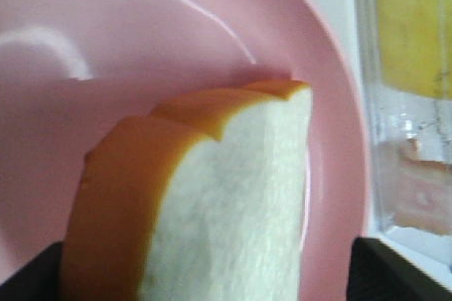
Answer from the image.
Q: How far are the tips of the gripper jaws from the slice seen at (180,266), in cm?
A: 2.6
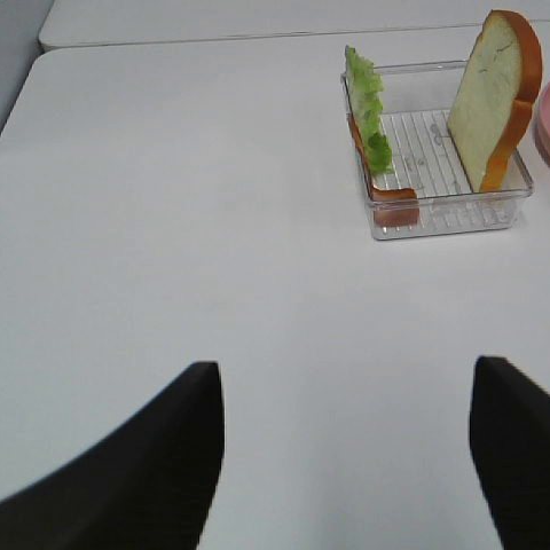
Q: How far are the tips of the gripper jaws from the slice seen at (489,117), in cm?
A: 40.0
